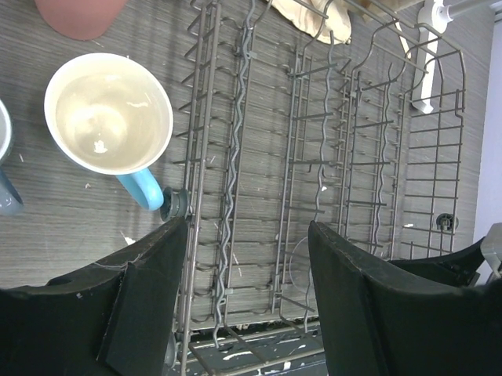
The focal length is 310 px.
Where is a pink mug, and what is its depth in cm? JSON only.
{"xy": [82, 19], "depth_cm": 23.6}
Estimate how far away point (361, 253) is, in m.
0.099
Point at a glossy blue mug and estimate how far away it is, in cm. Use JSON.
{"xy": [108, 110], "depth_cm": 28.0}
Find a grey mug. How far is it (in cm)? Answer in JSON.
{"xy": [11, 203], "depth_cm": 21.1}
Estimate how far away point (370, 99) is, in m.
0.506
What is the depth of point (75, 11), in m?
0.222
